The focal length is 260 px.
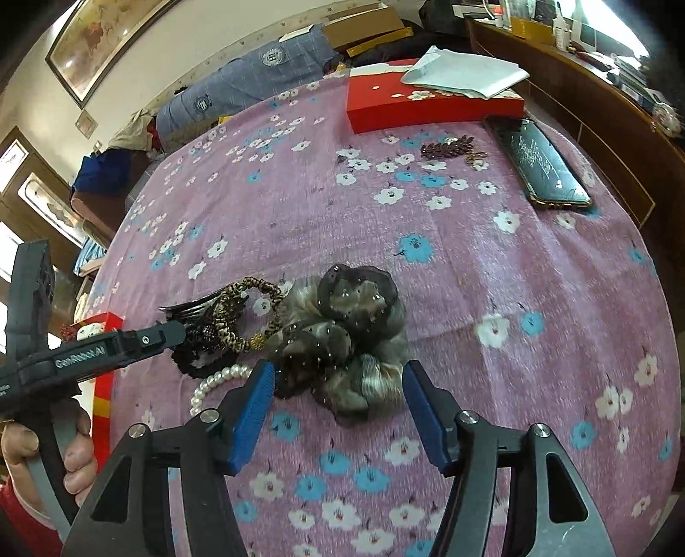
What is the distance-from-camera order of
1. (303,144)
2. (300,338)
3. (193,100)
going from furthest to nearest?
1. (193,100)
2. (303,144)
3. (300,338)

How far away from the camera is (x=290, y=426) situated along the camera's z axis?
163 millimetres

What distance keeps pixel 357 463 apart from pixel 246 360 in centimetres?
11.3

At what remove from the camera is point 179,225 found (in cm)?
33.6

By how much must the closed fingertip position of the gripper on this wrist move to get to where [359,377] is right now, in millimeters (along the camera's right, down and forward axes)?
(10, 4, -4)

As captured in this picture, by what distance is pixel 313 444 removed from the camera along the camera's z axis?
15.3 centimetres

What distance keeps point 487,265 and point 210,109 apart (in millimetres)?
1808

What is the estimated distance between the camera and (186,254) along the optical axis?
292mm

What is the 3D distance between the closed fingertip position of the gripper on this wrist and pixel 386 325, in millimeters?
34

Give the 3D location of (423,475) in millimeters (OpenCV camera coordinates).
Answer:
(51, 107, 124)

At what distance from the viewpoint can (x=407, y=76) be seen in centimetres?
26.1

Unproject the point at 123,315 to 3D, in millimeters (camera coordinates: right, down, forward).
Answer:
(-320, 30, 295)

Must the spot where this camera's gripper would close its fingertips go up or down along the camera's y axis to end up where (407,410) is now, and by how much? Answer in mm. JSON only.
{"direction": "down", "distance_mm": 33}

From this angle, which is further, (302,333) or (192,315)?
(192,315)

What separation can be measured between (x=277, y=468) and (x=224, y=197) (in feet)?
1.065

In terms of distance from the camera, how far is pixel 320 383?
12.9 cm

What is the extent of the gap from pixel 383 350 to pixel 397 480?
0.083 meters

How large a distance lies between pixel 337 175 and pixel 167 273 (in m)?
0.245

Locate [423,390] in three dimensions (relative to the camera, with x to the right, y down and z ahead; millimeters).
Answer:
(31, 35, 89)

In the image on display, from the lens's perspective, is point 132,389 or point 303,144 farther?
point 303,144

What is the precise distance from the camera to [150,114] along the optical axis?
1.284 metres

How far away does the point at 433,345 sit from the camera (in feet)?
0.518

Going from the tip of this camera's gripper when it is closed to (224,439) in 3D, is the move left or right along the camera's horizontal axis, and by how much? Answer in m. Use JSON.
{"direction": "left", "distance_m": 0.035}

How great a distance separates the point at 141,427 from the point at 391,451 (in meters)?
0.134

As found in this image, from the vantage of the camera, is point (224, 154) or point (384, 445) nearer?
point (384, 445)

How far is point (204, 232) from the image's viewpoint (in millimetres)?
299

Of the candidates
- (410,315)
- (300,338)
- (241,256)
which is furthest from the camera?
(241,256)
